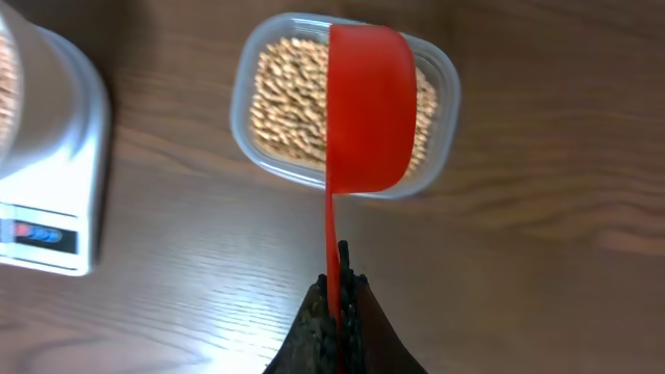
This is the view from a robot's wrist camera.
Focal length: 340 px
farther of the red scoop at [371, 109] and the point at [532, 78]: point at [532, 78]
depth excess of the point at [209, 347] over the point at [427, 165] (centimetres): 8.9
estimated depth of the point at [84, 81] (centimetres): 29.4
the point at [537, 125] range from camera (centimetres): 31.1
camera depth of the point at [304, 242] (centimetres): 32.6
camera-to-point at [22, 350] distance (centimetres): 34.4
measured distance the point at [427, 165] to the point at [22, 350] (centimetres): 43.9
